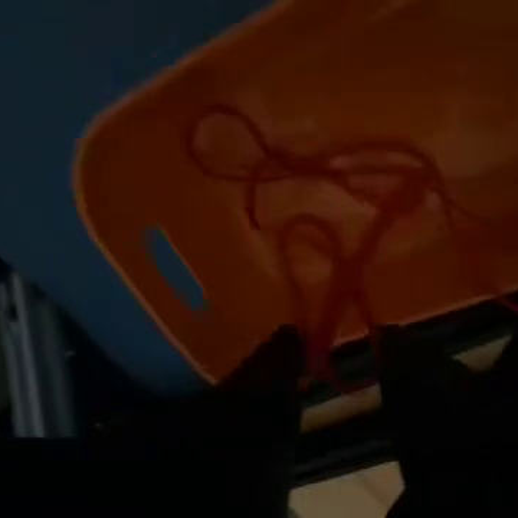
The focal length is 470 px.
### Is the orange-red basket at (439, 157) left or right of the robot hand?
right

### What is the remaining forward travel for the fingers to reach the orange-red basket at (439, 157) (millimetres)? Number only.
64

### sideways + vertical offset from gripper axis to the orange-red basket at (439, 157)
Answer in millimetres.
37 right / 34 up

